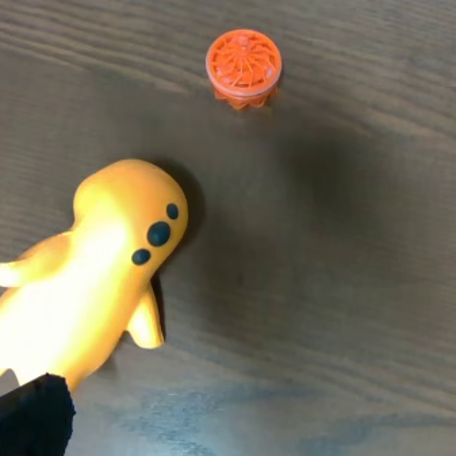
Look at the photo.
> Does the small orange toy at (241, 66) have a width above 3 inches? Return a boolean.
False
> In this photo, which way must the yellow figure toy at (94, 276) travel vertically to reach the small orange toy at (241, 66): up or down?
Up.
> Which way must the small orange toy at (241, 66) move to reach the yellow figure toy at (94, 276), left or right?
Left.
